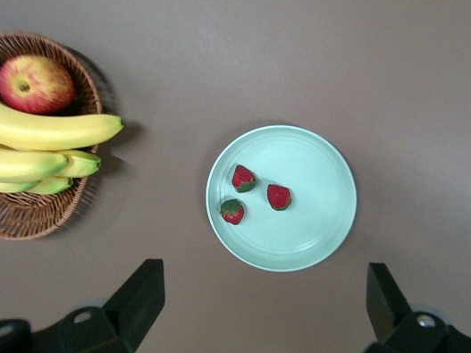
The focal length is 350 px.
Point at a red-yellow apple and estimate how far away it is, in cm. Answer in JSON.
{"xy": [35, 84], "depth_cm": 40.0}
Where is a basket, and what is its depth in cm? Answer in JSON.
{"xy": [40, 214], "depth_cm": 48.3}
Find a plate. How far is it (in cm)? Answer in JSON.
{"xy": [304, 242], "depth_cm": 48.0}
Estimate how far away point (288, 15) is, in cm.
45.0
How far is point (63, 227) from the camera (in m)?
0.50
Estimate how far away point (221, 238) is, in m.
0.46
